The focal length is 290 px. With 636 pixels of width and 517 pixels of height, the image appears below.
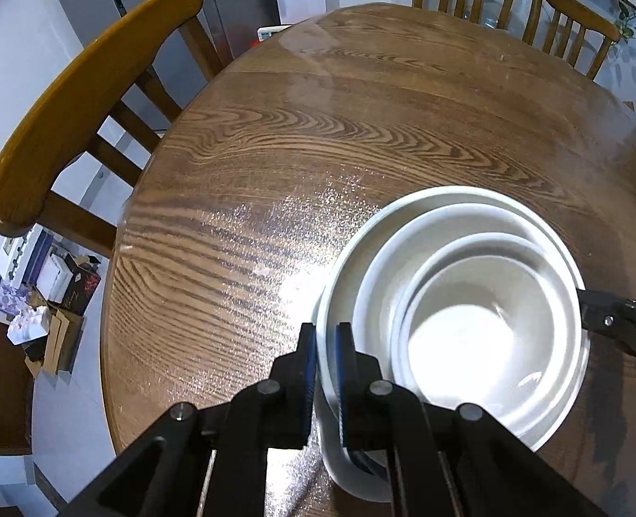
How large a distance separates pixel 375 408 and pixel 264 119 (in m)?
0.27

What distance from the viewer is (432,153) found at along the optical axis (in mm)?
228

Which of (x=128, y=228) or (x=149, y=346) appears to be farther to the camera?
(x=128, y=228)

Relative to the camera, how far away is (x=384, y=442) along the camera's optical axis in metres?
0.06

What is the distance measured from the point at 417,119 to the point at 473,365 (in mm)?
230

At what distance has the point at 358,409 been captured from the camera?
0.07m

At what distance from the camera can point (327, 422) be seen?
0.12 meters

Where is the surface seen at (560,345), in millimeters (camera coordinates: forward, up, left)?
(95, -42, -115)

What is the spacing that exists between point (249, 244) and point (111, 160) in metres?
0.26

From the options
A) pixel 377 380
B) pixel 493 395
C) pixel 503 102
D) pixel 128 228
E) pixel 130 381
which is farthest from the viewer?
pixel 503 102

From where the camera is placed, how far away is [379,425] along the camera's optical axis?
0.217ft

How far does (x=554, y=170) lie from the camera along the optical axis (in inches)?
8.41

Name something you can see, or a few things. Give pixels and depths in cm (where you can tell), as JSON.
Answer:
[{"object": "wooden chair", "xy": [76, 94]}, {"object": "round wooden table", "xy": [285, 151], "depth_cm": 24.0}, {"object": "small bowl", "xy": [467, 342], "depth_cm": 11.7}, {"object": "wide bowl", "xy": [561, 253], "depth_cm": 10.6}]

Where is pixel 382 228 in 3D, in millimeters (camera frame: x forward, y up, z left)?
(126, 13, -29)

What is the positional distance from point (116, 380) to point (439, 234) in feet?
0.84

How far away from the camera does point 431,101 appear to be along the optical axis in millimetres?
254

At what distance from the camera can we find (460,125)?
0.24 meters

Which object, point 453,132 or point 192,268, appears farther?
point 453,132
